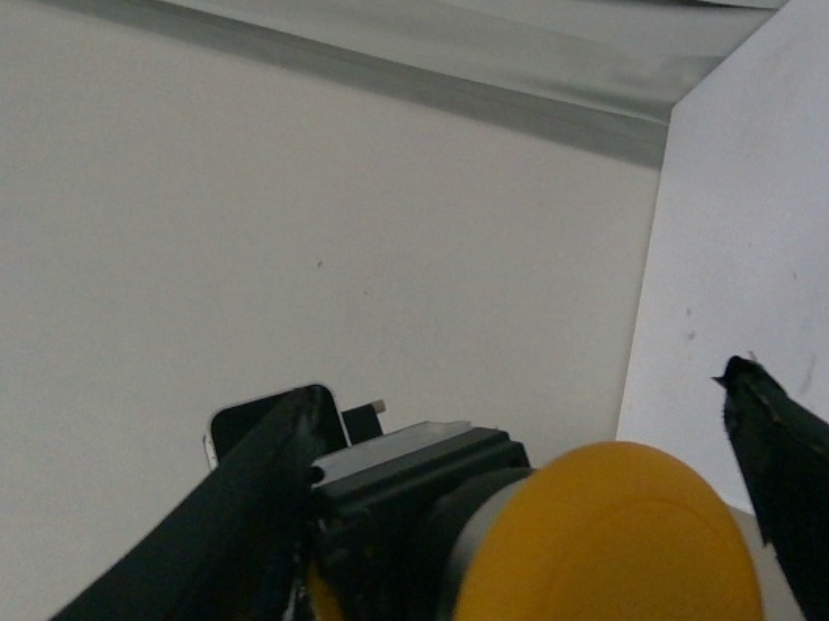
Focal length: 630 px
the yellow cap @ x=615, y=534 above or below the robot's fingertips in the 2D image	below
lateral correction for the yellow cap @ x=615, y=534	right
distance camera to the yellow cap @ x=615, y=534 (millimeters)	68
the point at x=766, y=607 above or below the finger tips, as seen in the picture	below
